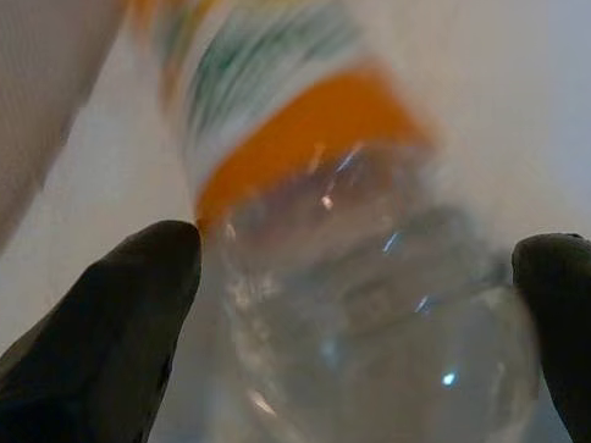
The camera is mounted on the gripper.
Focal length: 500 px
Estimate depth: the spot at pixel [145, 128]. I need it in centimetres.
about 13.1 centimetres
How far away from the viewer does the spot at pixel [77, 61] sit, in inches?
about 5.8 inches
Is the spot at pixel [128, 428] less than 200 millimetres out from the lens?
yes
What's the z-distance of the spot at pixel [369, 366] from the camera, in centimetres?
about 8.9 centimetres
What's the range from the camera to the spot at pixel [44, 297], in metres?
about 0.130 metres
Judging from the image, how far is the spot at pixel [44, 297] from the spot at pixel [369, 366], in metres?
about 0.087 metres
